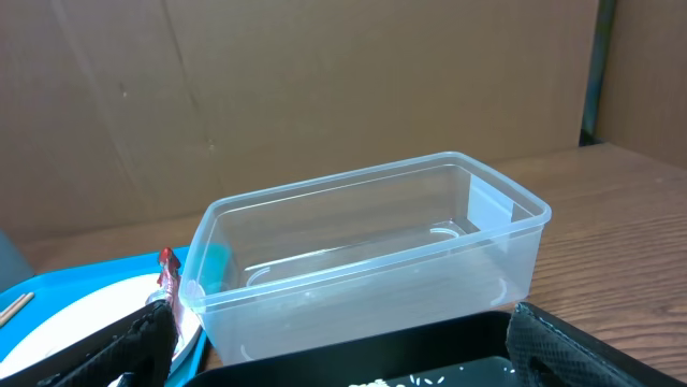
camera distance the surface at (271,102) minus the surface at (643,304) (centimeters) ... 25.8
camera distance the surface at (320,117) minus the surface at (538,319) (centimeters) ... 51.2
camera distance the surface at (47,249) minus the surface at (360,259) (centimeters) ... 15.5
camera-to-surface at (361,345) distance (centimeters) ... 26.8
